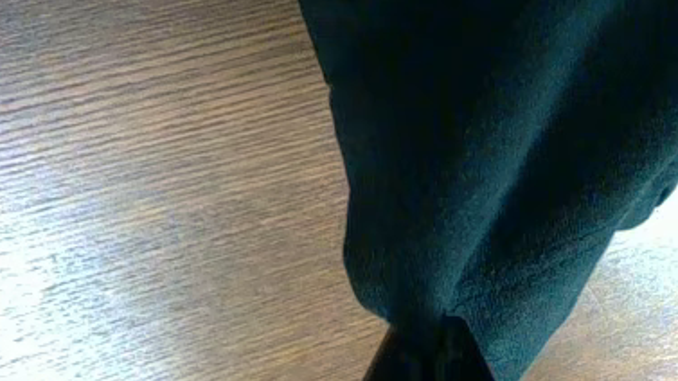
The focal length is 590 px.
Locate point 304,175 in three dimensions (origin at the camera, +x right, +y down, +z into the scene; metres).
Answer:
(-0.009, -0.004, 0.165)

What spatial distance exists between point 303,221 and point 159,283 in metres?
0.044

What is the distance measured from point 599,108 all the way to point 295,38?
8.8 centimetres

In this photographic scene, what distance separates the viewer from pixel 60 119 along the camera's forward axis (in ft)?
0.486

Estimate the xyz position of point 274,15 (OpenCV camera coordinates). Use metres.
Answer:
(-0.015, -0.042, 0.139)

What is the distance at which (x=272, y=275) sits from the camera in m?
0.184

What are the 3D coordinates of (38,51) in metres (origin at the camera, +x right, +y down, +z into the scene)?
(-0.065, -0.031, 0.138)

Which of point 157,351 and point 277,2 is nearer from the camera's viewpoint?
point 277,2

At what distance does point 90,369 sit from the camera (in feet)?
0.641

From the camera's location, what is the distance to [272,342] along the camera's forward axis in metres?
0.200

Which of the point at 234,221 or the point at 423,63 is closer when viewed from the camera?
the point at 423,63

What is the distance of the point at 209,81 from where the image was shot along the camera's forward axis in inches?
5.78

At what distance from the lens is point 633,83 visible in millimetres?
156

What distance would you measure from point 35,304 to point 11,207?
0.033 meters

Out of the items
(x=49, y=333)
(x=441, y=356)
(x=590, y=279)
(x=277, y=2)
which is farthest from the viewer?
(x=590, y=279)

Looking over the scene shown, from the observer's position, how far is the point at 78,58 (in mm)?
140

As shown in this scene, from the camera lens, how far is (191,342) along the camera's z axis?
0.639 ft

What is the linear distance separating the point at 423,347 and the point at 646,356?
20.5cm

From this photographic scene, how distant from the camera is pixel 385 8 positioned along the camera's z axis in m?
0.142

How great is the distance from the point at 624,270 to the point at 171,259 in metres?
0.157

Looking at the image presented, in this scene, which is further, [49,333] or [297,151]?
[49,333]

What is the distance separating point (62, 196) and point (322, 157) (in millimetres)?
65

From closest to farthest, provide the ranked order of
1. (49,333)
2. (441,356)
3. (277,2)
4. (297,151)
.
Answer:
(441,356) < (277,2) < (297,151) < (49,333)
